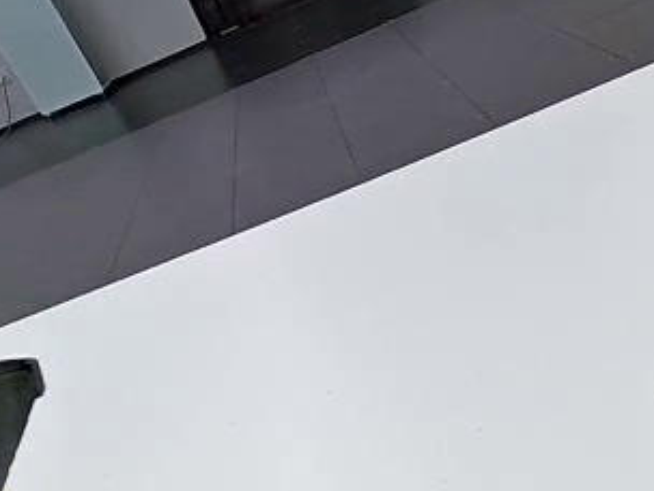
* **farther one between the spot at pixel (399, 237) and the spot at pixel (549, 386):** the spot at pixel (399, 237)
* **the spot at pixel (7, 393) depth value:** 3.7 inches
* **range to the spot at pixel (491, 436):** 8.0 inches
